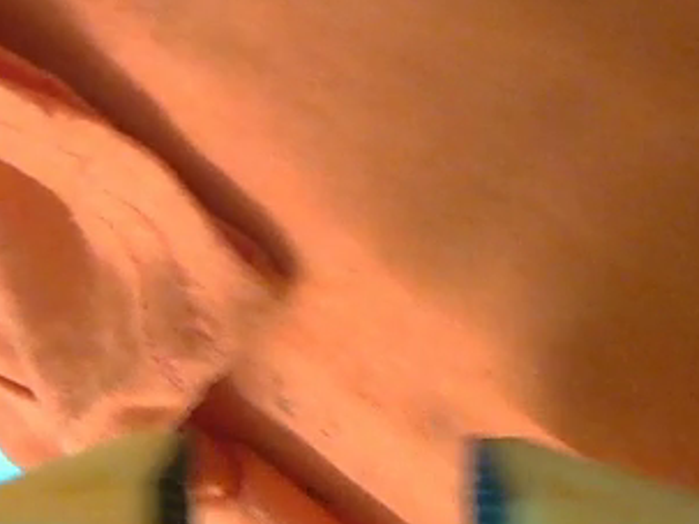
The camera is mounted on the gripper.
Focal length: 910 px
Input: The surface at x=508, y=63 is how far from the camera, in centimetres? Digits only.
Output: 7.5
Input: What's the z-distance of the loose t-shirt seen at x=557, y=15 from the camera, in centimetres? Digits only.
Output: 6.9
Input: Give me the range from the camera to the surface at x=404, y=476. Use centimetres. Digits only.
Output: 12.4
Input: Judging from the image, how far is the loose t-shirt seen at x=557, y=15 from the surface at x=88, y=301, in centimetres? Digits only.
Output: 9.3
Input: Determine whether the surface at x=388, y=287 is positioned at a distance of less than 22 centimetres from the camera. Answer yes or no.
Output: yes
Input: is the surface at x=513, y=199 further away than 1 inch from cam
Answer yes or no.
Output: yes
